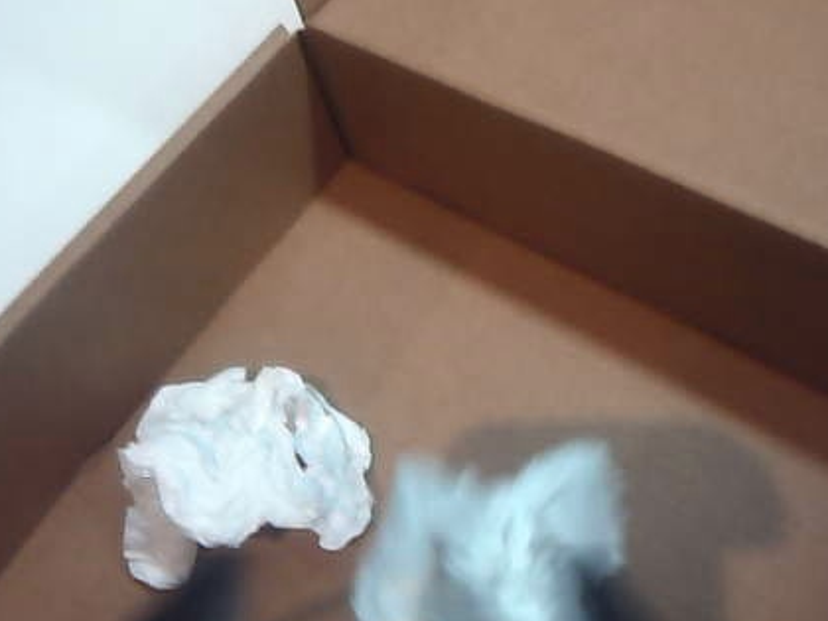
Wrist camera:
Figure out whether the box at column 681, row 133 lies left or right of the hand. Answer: Right.
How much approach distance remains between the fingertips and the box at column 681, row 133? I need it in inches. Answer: 5.1 in.
